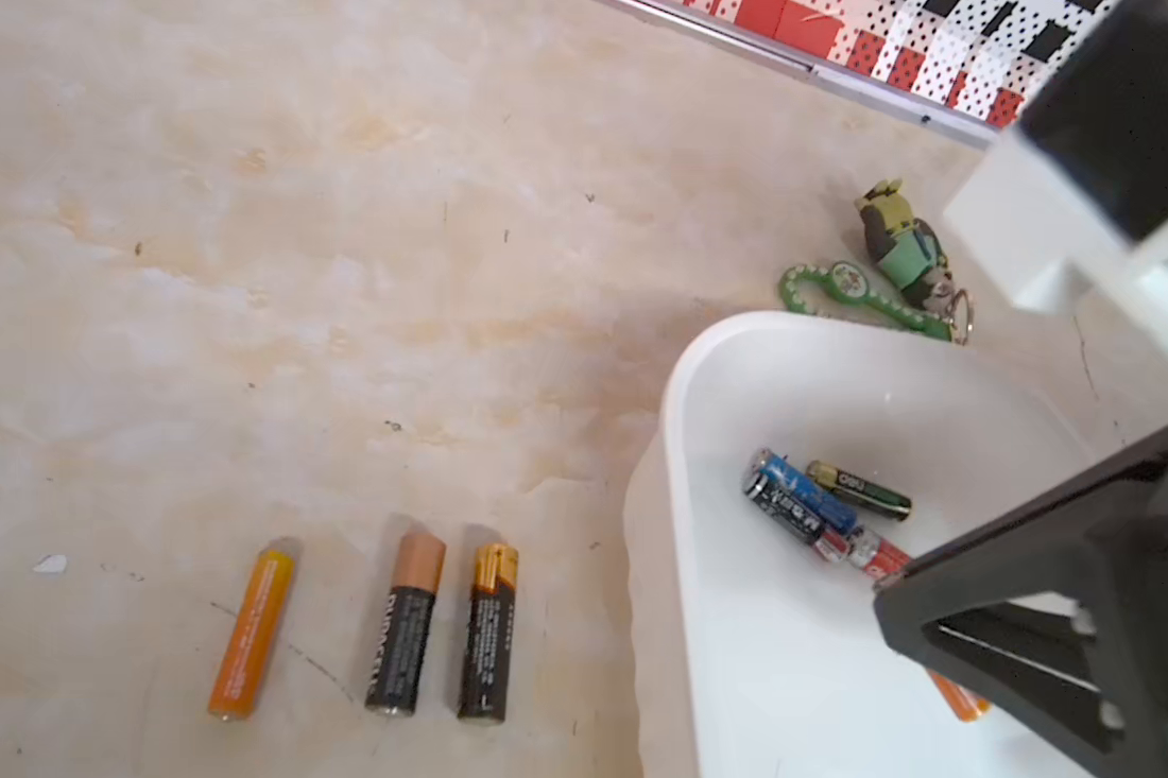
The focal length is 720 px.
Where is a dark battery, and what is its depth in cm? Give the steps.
Pixel: (487, 656)
Edges: (481, 720), (498, 544)
Apparent span = √((498 - 481)² + (720 - 544)²) = 177 px
True span ≈ 4.9 cm
Depth = focal length · true span / apparent span = 720 · 4.9 / 177 = 19.9 cm
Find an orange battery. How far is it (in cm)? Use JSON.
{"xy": [233, 701], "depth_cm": 18.6}
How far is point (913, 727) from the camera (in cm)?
25.5
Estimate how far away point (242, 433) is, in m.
0.23
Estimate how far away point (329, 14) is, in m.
0.32
